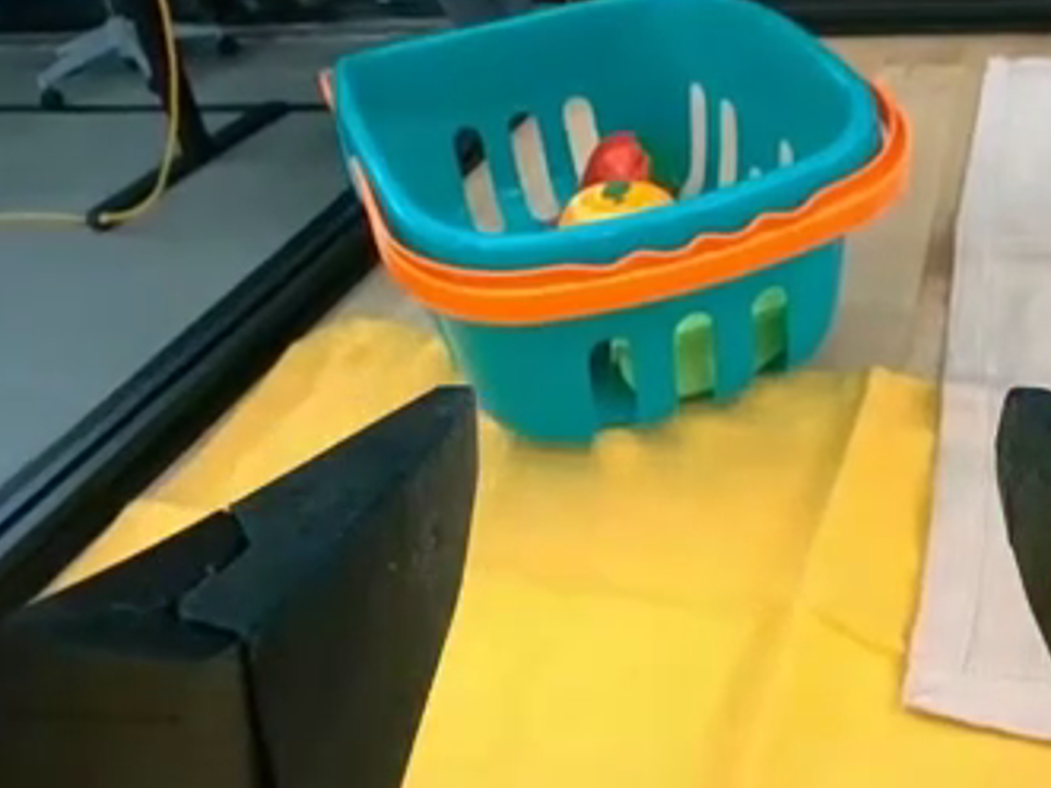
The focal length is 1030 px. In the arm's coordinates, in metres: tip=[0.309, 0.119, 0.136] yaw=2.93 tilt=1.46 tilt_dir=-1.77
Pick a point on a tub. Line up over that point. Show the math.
Tub: pixel (608, 246)
Going straight down, the gripper lands: below the image
Gap right in the image ≈ -0.029 m
Gap up in the image ≈ 0.159 m
Image right, in the arm's axes = (cos(yaw), sin(yaw)) = (cos(2.93), sin(2.93)) = (-0.978, 0.210)
Image up, in the arm's axes = (-sin(yaw), cos(yaw)) = (-0.210, -0.978)
Move = gap right × image right + gap up × image up = -0.029 × (-0.978, 0.210) + 0.159 × (-0.210, -0.978) = (-0.005, -0.162) m
Target = tip + move = (0.309, 0.119) + (-0.005, -0.162) = (0.304, -0.043) m
Length of the move = √((-0.005)² + (-0.162)²) = 0.162 m
Lined up before moving (within 0.02 m)? 0.162 ≥ 0.02, so no
